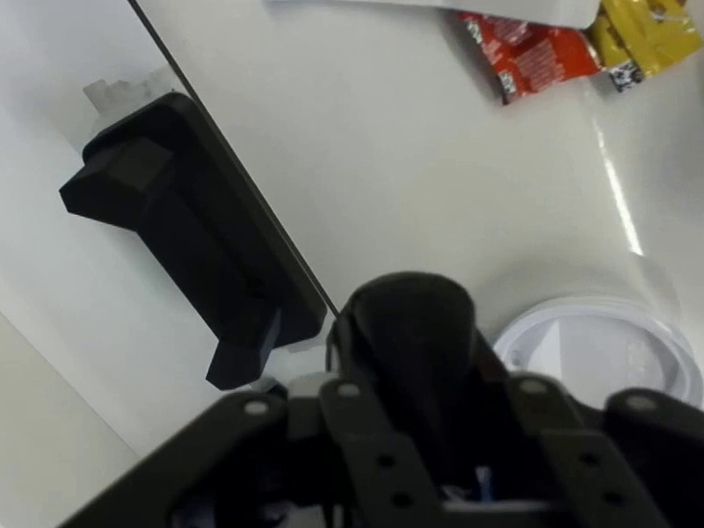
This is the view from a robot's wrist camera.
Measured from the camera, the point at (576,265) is 11.9 in away.
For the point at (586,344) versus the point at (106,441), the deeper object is the point at (106,441).
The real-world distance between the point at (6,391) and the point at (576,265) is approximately 14.4 in.
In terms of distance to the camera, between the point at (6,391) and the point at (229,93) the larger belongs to the point at (6,391).
